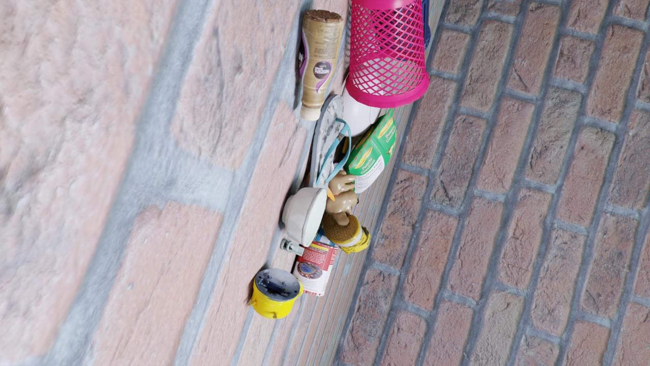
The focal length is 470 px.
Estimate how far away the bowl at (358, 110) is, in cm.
113.1
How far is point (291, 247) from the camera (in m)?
0.947
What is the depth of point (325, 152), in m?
0.929
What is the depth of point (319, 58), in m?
0.689
